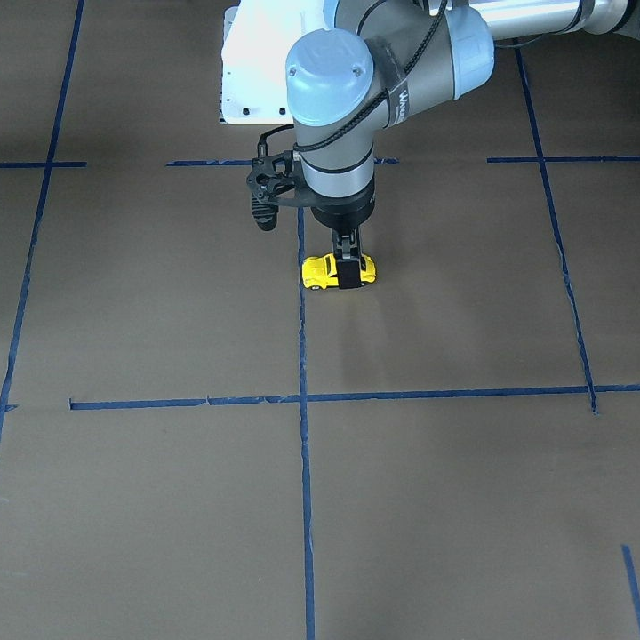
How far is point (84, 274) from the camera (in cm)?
89.3
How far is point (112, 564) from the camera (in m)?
0.742
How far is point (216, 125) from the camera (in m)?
1.020
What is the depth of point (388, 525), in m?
0.777
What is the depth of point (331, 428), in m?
0.817
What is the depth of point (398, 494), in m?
0.788
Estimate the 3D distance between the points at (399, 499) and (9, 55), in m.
0.990
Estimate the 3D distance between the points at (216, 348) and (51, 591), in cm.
35.6
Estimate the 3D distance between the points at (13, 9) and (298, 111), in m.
0.884
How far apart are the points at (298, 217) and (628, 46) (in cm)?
71.2
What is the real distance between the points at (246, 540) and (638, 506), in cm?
50.3
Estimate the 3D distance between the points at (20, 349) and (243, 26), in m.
0.606
